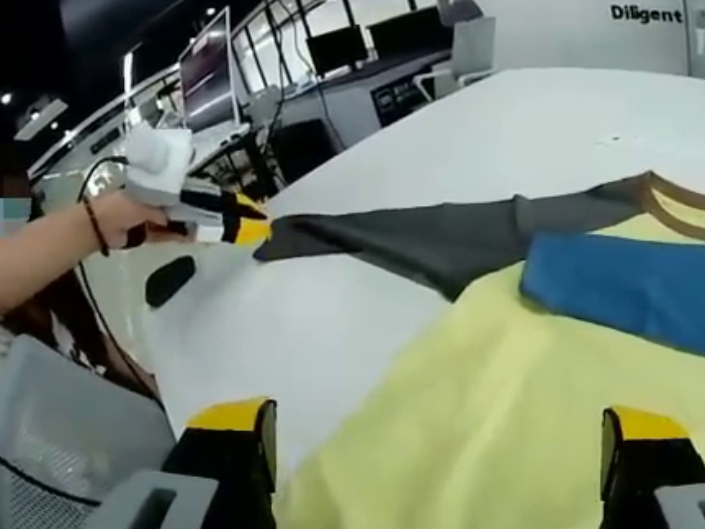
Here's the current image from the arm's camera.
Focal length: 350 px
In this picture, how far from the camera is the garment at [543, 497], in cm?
12.0 centimeters.
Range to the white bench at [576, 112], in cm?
46.3 centimeters.
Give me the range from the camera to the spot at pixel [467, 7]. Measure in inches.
75.4 inches.
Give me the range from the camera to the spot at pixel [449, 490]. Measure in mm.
144 millimeters.
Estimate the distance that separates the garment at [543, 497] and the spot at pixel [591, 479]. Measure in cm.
2.5 centimeters.
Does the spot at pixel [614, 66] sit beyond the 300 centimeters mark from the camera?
Nope.
